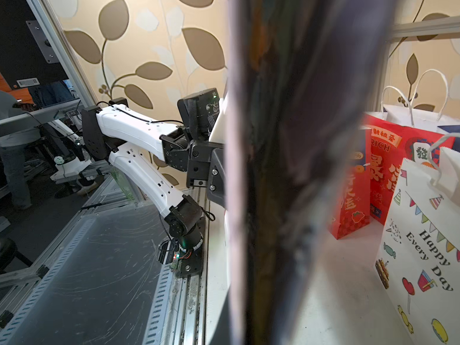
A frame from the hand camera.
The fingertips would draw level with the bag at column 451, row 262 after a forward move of 10 centimetres.
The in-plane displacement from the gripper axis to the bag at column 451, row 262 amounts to 24 centimetres to the right and 11 centimetres down.
